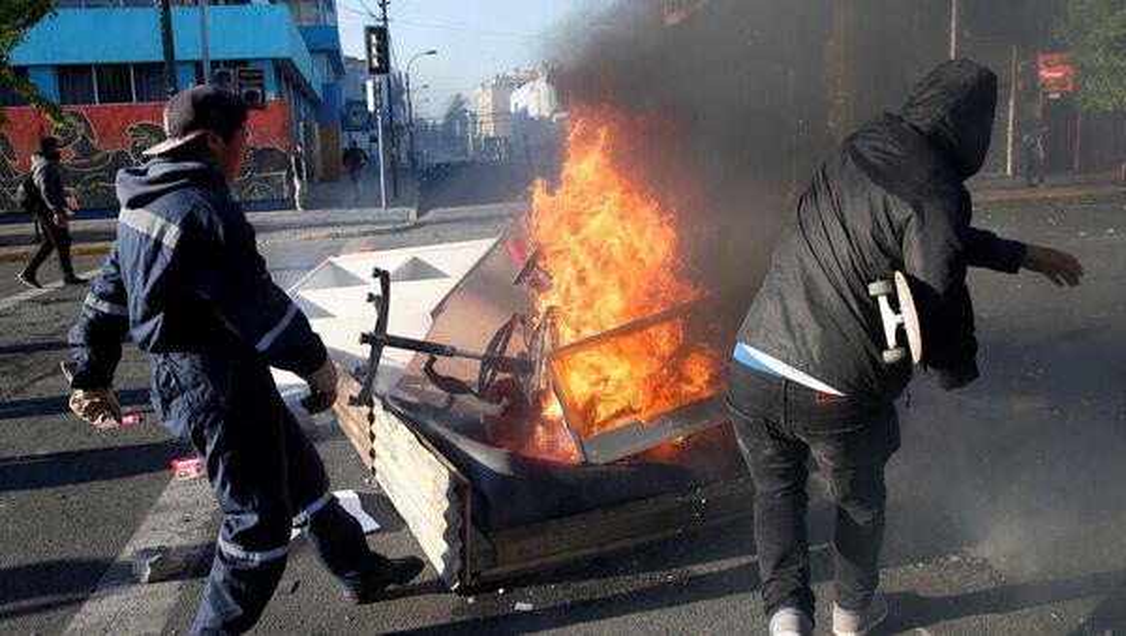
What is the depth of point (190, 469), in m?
4.852
